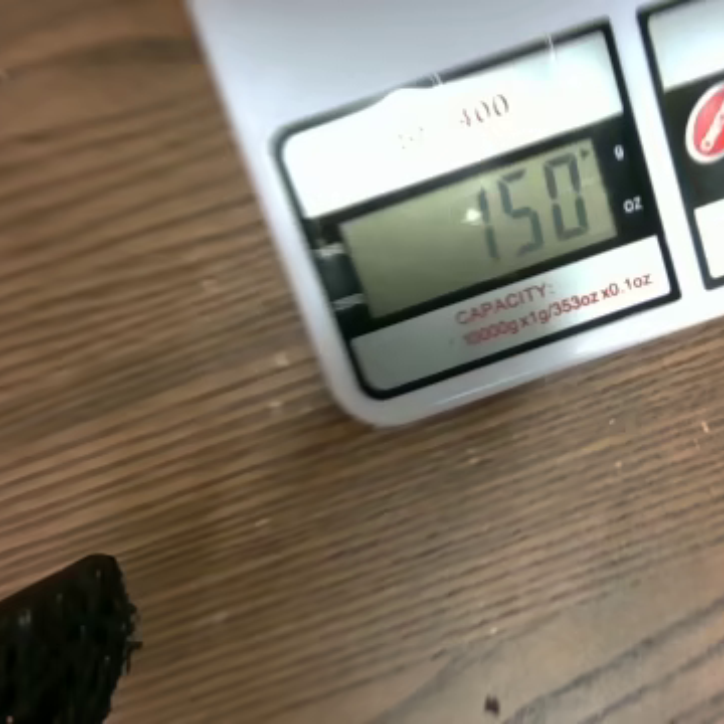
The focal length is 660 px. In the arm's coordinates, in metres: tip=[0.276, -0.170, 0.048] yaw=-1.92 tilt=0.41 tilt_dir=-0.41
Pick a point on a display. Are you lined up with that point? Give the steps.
Display: at (521, 214)
Going straight down, the gripper lands at: (440, 499)
Error right in the picture ≈ 0.015 m
Error up in the picture ≈ 0.062 m
Picture right, in the arm's axes = (cos(yaw), sin(yaw)) = (cos(-1.92), sin(-1.92)) = (-0.342, -0.940)
Picture up, in the arm's axes = (-sin(yaw), cos(yaw)) = (0.940, -0.342)
Move = error right · picture right + error up · picture up = 0.015 · (-0.342, -0.940) + 0.062 · (0.940, -0.342) = (0.053, -0.035) m
New position = tip + move = (0.276, -0.170) + (0.053, -0.035) = (0.329, -0.205) m
Length of the move = √(0.053² + (-0.035)²) = 0.064 m
Lined up (within 0.02 m)? 0.064 ≥ 0.02, so no
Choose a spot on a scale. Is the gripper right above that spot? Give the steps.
Scale: at (562, 173)
Going straight down, the gripper lands at: (440, 499)
Error right in the picture ≈ 0.023 m
Error up in the picture ≈ 0.069 m
Picture right, in the arm's axes = (cos(yaw), sin(yaw)) = (cos(-1.92), sin(-1.92)) = (-0.342, -0.940)
Picture up, in the arm's axes = (-sin(yaw), cos(yaw)) = (0.940, -0.342)
Move = error right · picture right + error up · picture up = 0.023 · (-0.342, -0.940) + 0.069 · (0.940, -0.342) = (0.057, -0.045) m
New position = tip + move = (0.276, -0.170) + (0.057, -0.045) = (0.333, -0.215) m
Length of the move = √(0.057² + (-0.045)²) = 0.073 m
Lined up (within 0.02 m)? 0.073 ≥ 0.02, so no
